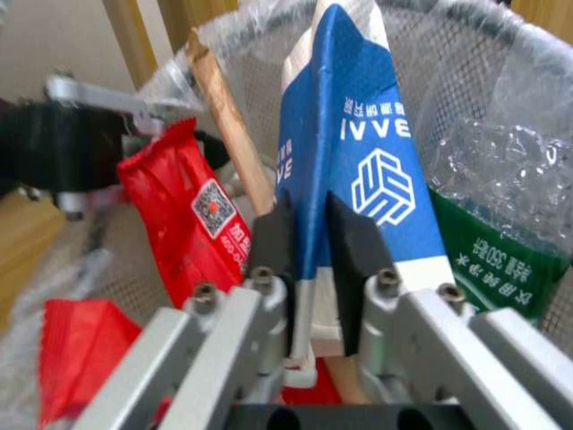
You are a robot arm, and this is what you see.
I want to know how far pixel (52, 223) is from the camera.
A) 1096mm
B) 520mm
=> B)
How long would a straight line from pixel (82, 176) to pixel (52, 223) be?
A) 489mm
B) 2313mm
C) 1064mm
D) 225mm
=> A)
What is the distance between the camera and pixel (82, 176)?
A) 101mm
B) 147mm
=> B)
